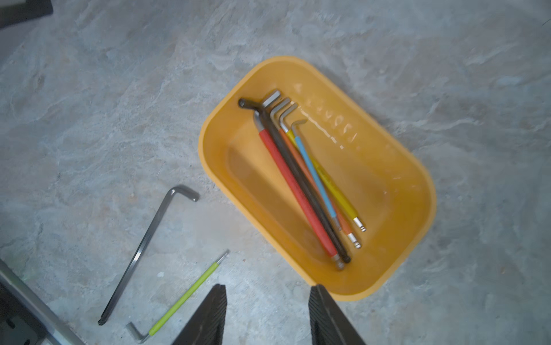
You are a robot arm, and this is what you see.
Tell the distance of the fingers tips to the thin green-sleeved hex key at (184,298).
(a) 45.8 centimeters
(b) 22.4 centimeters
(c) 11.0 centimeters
(b)
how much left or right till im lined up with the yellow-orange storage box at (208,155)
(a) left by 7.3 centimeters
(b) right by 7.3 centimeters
(a)
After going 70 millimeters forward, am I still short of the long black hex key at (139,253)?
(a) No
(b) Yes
(b)
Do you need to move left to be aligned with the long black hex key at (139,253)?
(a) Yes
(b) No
(a)
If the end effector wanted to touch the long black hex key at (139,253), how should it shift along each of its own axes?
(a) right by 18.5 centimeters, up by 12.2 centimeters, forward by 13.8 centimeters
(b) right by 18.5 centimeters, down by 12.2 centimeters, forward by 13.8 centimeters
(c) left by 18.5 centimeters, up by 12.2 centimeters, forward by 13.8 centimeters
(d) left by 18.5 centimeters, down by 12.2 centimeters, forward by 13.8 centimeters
(d)
